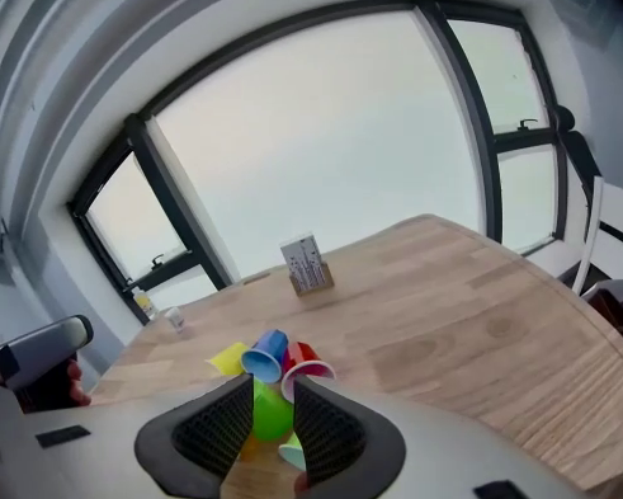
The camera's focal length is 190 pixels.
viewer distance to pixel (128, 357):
47.5 centimeters
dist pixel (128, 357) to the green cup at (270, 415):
77.0 centimeters
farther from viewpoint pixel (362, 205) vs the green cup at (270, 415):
Pixel (362, 205)
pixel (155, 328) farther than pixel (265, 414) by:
46.7 centimeters
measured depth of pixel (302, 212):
100.3 centimeters
